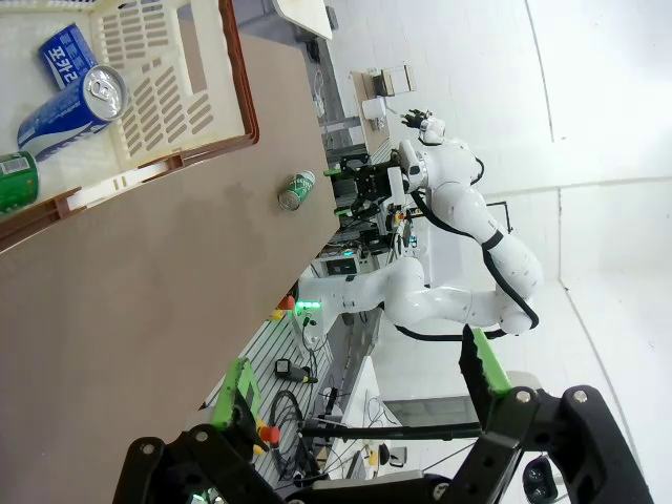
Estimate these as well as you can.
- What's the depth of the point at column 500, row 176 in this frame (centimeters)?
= 425.7
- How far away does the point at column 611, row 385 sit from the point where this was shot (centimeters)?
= 279.4
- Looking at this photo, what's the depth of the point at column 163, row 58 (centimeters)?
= 35.1
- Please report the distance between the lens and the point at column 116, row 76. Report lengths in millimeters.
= 270
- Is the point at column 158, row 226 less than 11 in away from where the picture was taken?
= No
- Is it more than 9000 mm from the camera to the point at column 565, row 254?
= No
